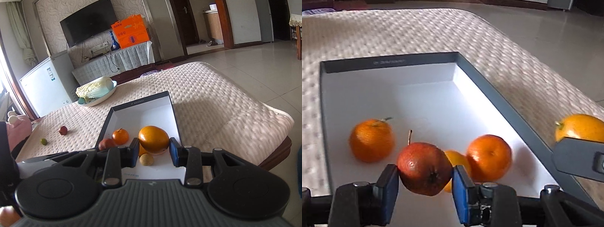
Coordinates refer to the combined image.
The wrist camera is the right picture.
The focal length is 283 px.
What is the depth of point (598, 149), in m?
0.110
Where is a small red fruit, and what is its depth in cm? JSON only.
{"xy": [425, 169], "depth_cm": 14.2}
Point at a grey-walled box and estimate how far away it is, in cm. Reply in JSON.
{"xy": [389, 62], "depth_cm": 32.6}
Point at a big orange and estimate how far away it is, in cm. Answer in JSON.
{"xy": [584, 127], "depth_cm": 13.8}
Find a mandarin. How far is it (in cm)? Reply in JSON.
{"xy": [372, 139], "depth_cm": 22.4}
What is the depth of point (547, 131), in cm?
31.2
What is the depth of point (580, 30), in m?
2.603
